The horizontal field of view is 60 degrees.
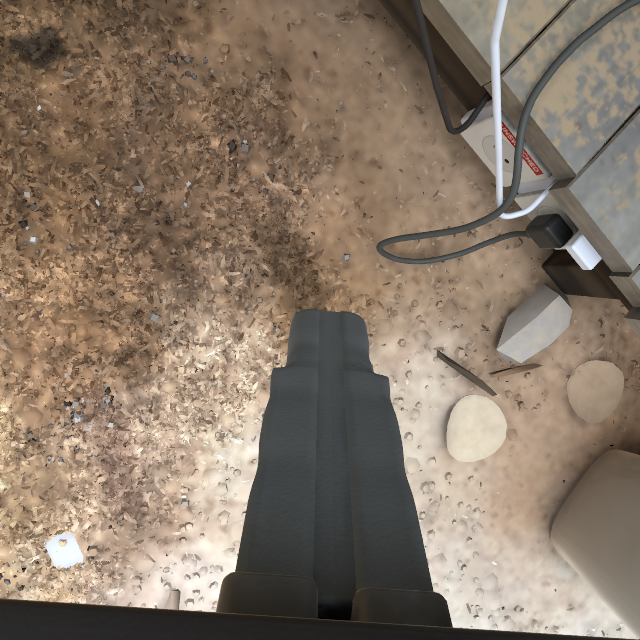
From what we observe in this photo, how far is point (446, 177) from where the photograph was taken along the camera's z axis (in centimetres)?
74.0

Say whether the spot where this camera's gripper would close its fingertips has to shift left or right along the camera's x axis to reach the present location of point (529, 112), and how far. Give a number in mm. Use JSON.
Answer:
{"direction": "right", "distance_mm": 179}

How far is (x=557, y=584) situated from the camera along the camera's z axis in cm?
85.6

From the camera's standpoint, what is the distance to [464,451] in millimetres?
790

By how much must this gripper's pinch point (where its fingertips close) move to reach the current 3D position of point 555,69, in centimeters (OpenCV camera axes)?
(20.2, -22.2, 31.0)

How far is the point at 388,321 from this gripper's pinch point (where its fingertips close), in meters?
0.579

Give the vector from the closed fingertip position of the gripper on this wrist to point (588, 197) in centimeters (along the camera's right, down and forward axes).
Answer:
(24.5, -11.8, 34.0)

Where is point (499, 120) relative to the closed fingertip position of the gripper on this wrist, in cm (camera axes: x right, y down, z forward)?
(13.4, -15.6, 25.1)

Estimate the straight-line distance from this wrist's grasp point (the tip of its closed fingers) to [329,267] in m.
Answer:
0.553

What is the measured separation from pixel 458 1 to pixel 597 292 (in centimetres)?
42.8

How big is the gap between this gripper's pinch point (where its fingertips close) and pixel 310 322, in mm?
16

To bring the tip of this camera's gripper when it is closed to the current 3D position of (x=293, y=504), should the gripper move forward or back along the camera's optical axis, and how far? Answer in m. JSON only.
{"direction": "back", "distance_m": 0.080}

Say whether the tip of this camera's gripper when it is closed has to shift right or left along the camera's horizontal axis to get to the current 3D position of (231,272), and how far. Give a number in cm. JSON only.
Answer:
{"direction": "left", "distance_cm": 11.1}

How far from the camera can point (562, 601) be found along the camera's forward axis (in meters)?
0.862

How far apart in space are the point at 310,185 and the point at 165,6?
0.261 metres

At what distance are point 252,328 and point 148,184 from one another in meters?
0.212

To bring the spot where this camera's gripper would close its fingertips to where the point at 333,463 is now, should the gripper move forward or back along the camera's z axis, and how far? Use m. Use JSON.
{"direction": "back", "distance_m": 0.069}

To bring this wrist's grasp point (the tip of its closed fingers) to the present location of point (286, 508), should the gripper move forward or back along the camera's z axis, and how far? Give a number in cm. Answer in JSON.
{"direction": "back", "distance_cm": 8.1}

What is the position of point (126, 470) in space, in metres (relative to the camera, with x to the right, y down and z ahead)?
(-0.239, 0.186, 0.682)

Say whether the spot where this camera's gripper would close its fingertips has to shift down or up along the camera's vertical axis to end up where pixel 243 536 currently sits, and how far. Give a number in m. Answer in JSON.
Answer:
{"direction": "down", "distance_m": 0.027}
